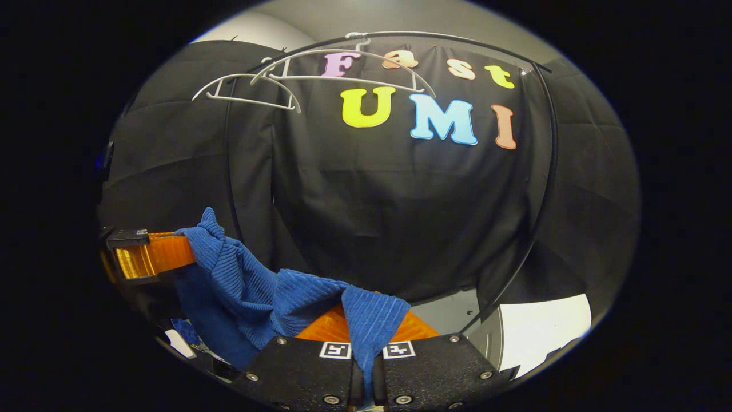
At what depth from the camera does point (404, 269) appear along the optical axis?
0.973 metres

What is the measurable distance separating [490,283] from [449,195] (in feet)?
2.559

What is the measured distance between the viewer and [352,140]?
33.64 inches

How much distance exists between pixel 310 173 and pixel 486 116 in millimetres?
1010

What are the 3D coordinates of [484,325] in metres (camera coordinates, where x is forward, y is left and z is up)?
(0.400, -0.393, -0.439)

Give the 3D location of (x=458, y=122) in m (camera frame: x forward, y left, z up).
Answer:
(0.721, -0.445, 0.484)

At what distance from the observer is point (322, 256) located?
0.979 meters

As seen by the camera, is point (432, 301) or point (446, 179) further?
point (432, 301)

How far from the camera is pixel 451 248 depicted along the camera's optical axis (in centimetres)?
92.6

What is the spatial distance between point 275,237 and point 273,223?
0.320ft

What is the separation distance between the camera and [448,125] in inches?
28.96

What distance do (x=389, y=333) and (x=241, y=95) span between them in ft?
4.265

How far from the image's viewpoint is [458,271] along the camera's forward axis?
98.1 centimetres

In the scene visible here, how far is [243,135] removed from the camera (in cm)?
79.4

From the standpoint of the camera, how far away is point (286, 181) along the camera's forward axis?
988 millimetres

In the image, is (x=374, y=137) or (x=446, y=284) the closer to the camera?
(x=374, y=137)

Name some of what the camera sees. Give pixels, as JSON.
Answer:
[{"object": "black metal rail", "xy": [442, 36]}]
